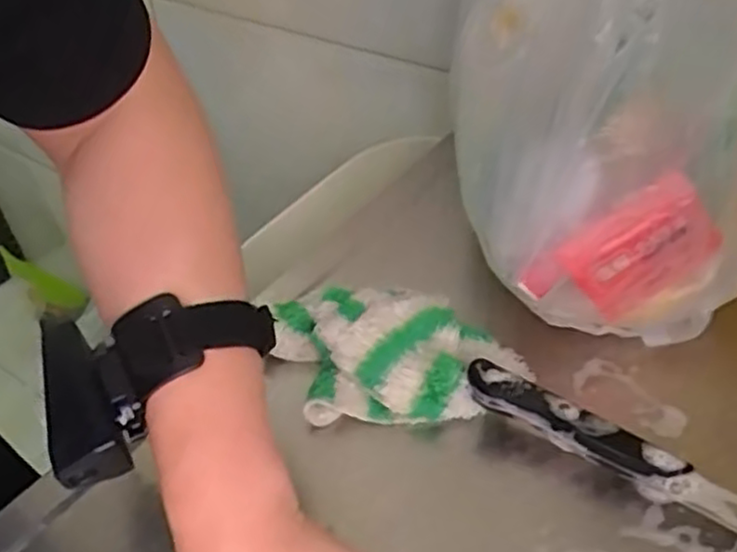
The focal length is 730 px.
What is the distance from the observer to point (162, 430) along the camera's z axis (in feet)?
0.987

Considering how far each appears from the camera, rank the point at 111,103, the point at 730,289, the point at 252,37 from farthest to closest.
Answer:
the point at 252,37 → the point at 730,289 → the point at 111,103

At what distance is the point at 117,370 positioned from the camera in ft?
1.046

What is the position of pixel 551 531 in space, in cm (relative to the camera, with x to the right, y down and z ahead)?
(8.5, 11.8, 33.9)

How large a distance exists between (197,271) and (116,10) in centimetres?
11.6

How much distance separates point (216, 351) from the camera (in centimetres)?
30.6

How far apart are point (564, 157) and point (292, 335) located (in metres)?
0.182

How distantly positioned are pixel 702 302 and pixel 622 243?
2.71 inches

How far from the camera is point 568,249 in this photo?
1.227 ft

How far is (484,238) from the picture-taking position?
40.9 centimetres

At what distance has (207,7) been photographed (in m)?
0.812

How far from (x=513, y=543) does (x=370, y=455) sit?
0.086m

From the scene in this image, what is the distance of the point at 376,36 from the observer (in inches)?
26.69

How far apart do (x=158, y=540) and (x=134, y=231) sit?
20.3cm

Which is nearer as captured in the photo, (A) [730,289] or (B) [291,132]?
(A) [730,289]

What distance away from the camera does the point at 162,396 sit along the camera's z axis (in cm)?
30.1

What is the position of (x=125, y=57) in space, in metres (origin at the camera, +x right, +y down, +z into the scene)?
(-0.104, -0.094, 0.313)

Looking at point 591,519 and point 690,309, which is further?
point 690,309

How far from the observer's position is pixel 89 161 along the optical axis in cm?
32.0

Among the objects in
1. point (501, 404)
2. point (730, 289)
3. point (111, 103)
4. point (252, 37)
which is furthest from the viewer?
point (252, 37)

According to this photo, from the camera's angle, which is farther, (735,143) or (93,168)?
(735,143)

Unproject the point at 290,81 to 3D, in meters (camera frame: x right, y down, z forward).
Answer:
(-0.086, -0.216, 0.813)

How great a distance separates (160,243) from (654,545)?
0.259 metres
